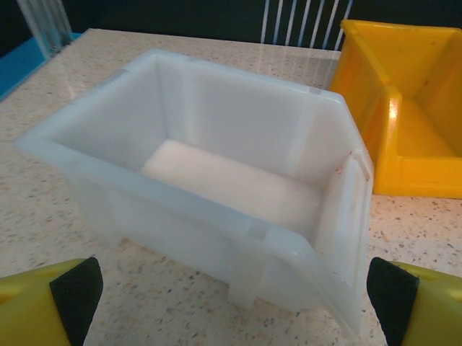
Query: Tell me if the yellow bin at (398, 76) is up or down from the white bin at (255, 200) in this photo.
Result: up
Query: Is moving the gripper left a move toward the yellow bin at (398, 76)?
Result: nope
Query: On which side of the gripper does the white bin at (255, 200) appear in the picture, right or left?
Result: right
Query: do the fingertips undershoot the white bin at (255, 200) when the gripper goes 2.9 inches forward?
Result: yep
